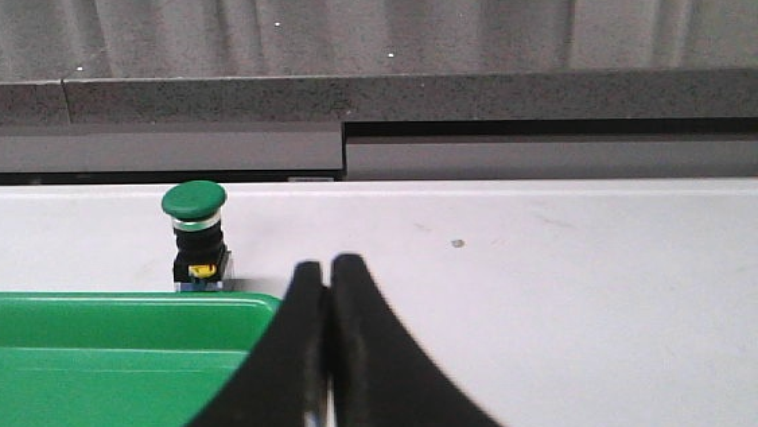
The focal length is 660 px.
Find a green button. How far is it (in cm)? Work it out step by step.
Location: (194, 200)
Endpoints: (162, 200), (225, 200)
Apparent size = 225 - 162 = 63 px
Actual size ≈ 3.7 cm
Depth = focal length × actual size / apparent size = 660 × 3.7 / 63 = 38.8 cm
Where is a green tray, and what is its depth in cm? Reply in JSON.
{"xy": [11, 377], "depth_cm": 37.2}
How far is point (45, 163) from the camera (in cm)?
58.3
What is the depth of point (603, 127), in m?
0.534
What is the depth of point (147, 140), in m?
0.568
